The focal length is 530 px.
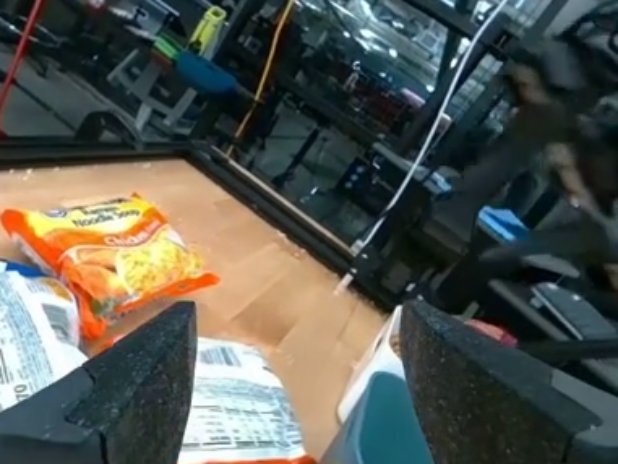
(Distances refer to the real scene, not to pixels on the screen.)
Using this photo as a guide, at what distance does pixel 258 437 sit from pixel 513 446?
26.3cm

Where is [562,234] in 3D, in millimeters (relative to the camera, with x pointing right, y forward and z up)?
(178, 395, -2)

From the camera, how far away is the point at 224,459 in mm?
283

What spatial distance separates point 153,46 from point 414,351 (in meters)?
2.152

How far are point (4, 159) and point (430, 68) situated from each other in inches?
124.13

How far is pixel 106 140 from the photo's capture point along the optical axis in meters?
0.641

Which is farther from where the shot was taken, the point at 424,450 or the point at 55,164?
the point at 55,164

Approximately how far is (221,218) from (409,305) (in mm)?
605

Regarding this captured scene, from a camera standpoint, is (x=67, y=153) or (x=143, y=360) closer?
(x=143, y=360)

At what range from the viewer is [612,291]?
1.286ft

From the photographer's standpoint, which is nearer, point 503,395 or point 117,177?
point 503,395

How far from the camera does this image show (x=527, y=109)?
0.397 metres

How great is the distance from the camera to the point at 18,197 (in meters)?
0.432

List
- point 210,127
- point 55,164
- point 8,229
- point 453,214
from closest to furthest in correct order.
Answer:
point 8,229, point 55,164, point 453,214, point 210,127

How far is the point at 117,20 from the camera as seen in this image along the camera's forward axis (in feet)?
6.605

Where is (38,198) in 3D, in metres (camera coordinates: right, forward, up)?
(-0.247, 0.451, 0.030)

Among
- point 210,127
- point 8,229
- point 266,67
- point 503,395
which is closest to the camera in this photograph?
point 503,395

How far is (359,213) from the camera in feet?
10.986

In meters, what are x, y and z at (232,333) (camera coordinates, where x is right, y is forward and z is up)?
(-0.070, 0.470, -0.091)

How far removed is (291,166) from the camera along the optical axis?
132.52 inches

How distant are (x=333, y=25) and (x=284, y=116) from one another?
63.5 centimetres

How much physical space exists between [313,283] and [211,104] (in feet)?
6.064

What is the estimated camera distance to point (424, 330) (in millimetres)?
95
